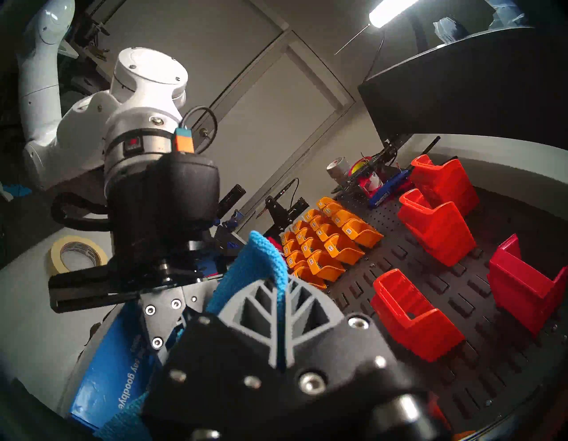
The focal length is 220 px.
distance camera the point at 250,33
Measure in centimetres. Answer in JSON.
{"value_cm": 202.8}
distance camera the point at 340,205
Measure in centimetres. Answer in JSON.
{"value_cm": 86.3}
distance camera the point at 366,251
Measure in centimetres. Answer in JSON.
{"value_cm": 64.0}
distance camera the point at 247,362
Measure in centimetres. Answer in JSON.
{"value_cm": 5.6}
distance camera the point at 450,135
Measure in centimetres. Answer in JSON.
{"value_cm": 85.3}
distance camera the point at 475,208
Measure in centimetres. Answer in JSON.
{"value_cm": 44.4}
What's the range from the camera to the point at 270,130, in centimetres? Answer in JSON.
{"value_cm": 237.3}
